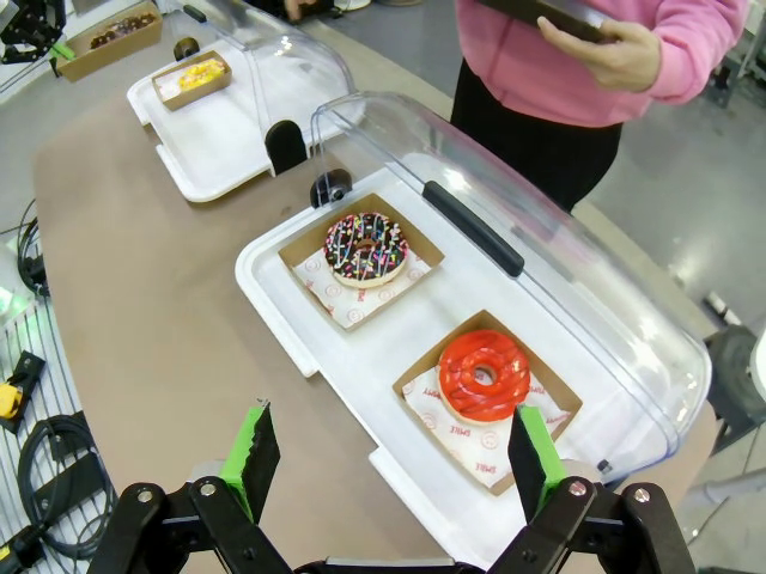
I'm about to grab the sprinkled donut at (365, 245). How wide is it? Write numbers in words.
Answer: nine centimetres
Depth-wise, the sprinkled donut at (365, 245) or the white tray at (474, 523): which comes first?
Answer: the white tray
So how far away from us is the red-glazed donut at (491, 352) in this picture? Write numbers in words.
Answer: forty-one centimetres
